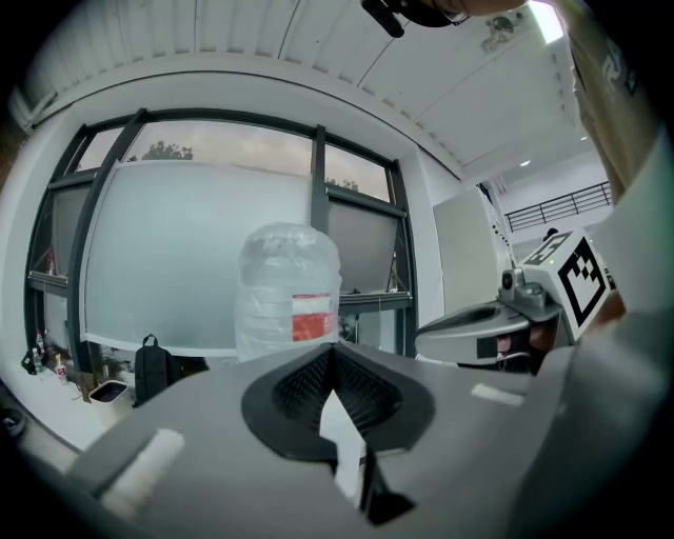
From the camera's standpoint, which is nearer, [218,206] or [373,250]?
[218,206]

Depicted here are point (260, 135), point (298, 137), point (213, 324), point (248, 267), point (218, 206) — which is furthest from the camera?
point (298, 137)

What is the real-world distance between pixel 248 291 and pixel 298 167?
1.126 metres

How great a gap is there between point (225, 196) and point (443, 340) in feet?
3.847

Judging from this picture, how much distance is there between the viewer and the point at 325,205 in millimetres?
1054

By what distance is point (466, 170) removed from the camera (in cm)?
177.9

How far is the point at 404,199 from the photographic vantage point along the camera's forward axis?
1.463 m

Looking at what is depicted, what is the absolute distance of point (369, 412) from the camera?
0.203 feet

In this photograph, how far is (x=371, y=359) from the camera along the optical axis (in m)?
0.075

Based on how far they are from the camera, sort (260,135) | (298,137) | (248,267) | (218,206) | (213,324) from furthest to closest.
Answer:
(298,137), (260,135), (218,206), (213,324), (248,267)

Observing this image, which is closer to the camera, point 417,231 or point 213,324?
point 213,324

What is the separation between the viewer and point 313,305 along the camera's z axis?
32.8 cm

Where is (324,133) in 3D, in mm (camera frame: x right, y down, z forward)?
(-67, -1176, 1162)

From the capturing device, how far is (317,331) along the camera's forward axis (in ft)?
1.074

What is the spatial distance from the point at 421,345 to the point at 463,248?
122.4 centimetres

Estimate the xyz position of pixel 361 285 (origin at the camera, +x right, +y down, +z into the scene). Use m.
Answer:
(0.236, 0.161, 1.264)

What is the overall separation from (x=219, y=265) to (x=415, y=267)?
1.502 metres

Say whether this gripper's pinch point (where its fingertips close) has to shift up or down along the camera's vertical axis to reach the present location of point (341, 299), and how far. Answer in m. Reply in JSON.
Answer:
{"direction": "down", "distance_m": 0.165}

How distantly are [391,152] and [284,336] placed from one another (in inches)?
76.76

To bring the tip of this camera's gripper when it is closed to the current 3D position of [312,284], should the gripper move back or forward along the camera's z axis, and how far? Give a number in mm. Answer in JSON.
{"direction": "forward", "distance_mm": 218}

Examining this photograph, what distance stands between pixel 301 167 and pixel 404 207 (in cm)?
103.9

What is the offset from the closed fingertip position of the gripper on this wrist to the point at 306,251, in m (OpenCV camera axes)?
(-0.061, -0.085, 0.218)

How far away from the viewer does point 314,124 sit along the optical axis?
45.15 inches

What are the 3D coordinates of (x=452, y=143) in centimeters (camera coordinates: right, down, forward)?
(155.3, -159.0, 145.7)

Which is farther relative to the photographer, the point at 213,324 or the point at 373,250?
the point at 373,250

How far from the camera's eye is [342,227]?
47.54 inches

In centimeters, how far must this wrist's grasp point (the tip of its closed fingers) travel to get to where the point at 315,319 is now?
23.0
